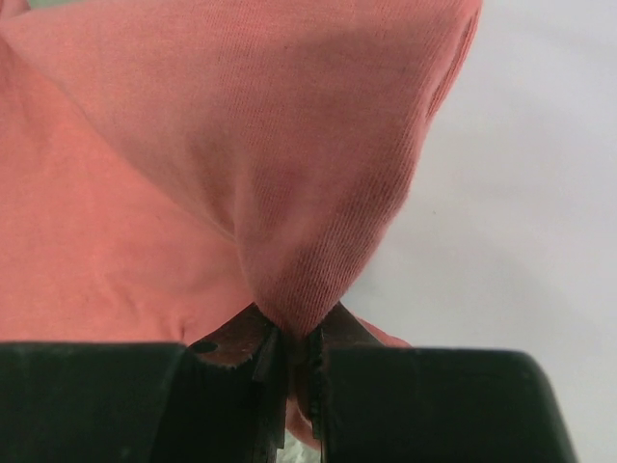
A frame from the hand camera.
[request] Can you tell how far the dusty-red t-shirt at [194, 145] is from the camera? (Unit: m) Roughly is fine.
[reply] 0.16 m.
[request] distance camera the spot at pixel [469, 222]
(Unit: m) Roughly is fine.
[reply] 0.29 m.
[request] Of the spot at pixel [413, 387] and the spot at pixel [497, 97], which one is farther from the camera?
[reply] The spot at pixel [497, 97].
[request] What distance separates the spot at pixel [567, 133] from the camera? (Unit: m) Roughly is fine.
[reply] 0.23 m.
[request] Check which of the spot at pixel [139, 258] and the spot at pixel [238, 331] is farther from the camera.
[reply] The spot at pixel [139, 258].
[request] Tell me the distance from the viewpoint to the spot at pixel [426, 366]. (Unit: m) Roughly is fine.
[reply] 0.03 m.
